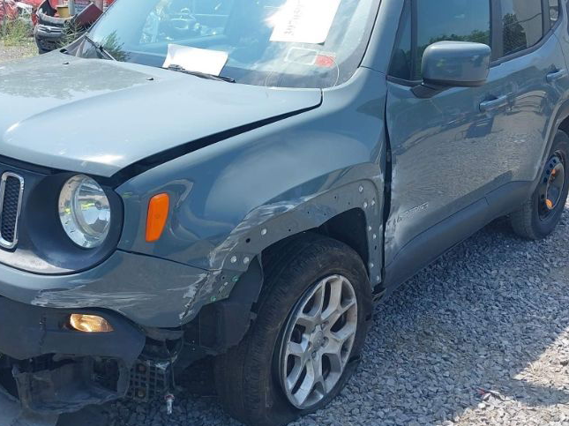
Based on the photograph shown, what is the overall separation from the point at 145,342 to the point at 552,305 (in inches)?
111

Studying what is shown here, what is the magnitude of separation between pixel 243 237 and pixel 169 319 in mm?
383

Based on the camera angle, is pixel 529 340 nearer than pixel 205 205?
No

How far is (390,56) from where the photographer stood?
11.1 feet

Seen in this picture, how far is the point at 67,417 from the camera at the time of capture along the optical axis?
264cm

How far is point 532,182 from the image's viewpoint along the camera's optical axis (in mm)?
4934

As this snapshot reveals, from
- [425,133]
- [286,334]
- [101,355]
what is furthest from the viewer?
[425,133]

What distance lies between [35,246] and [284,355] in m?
1.08

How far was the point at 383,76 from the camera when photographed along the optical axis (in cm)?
333

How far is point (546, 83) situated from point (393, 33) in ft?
5.77

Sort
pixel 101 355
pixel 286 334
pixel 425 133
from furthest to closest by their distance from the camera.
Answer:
pixel 425 133, pixel 286 334, pixel 101 355

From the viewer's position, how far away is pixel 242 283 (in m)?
2.75

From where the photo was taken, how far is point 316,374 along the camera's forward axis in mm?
3253

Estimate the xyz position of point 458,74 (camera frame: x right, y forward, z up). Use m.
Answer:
(0.75, 3.32, 0.60)

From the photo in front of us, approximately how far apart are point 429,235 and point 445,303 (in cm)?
76

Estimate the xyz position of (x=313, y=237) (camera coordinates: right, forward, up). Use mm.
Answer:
(117, 3107, -100)

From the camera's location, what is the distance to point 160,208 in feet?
8.07

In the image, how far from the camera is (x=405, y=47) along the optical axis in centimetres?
349

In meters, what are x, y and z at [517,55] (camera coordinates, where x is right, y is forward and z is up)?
(1.35, 4.48, 0.92)

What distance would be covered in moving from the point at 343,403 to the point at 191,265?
1.24m

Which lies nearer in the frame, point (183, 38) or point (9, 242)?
point (9, 242)

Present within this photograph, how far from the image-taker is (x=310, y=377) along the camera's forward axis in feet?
10.6

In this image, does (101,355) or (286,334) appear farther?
(286,334)
